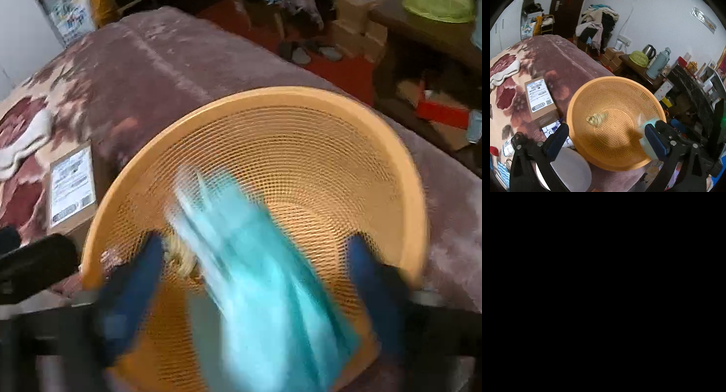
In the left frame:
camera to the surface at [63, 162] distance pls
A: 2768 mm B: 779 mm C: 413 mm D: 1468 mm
C
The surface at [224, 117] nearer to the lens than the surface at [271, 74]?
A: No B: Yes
B
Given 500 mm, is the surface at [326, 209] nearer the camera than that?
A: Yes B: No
A
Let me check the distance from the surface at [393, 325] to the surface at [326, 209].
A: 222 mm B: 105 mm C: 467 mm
A
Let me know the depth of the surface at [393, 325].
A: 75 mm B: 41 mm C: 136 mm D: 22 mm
A
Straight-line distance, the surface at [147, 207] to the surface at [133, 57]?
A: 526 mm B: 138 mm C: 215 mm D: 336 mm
A
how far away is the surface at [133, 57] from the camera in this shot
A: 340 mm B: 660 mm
B
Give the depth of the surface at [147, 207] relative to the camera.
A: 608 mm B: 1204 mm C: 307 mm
C
